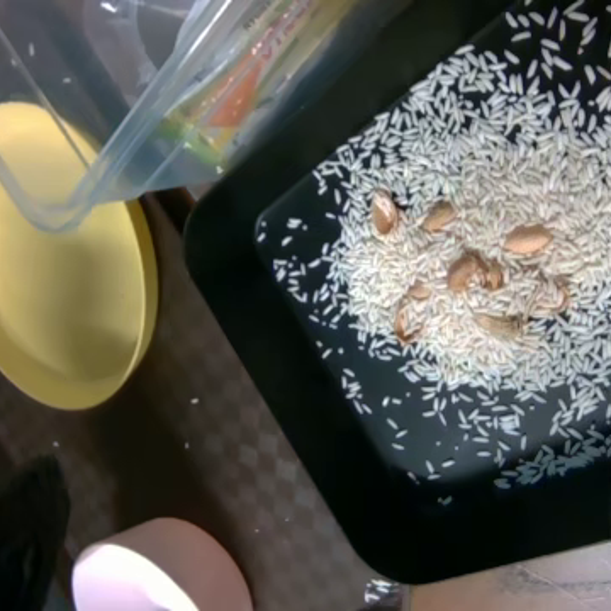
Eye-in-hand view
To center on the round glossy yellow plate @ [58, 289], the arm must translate left.
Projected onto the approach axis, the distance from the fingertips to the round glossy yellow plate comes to 25.0 cm.
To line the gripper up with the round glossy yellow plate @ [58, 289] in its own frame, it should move 17.6 cm left and 6.7 cm down.
